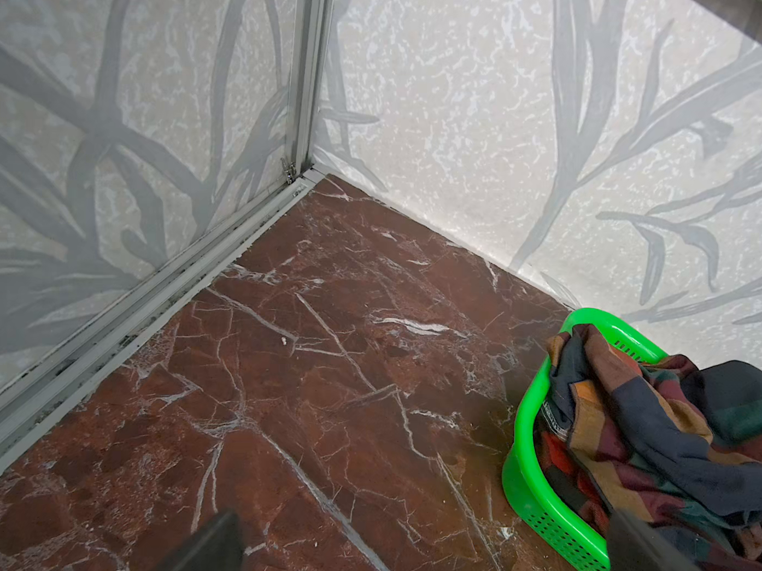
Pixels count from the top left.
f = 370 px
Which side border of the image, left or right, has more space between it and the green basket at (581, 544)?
left
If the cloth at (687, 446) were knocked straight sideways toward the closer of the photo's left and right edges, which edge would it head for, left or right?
right
